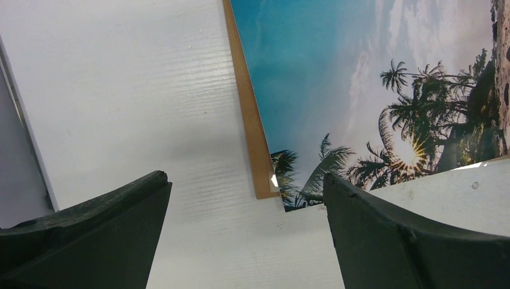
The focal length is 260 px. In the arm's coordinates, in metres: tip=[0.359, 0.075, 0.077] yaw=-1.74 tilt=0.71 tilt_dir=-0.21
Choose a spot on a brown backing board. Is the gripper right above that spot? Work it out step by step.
Brown backing board: at (263, 171)
Spot straight below the gripper: (245, 153)
Gap right in the picture ≈ 0.015 m
Gap up in the picture ≈ -0.016 m
Picture right, in the arm's axes = (cos(yaw), sin(yaw)) = (cos(-1.74), sin(-1.74)) = (-0.168, -0.986)
Picture up, in the arm's axes = (-sin(yaw), cos(yaw)) = (0.986, -0.168)
Move = gap right × picture right + gap up × picture up = 0.015 × (-0.168, -0.986) + (-0.016) × (0.986, -0.168) = (-0.018, -0.012) m
Target = tip + move = (0.359, 0.075) + (-0.018, -0.012) = (0.341, 0.063) m
Distance to move = √((-0.018)² + (-0.012)²) = 0.022 m
Lined up (within 0.02 m)? 0.022 ≥ 0.02, so no
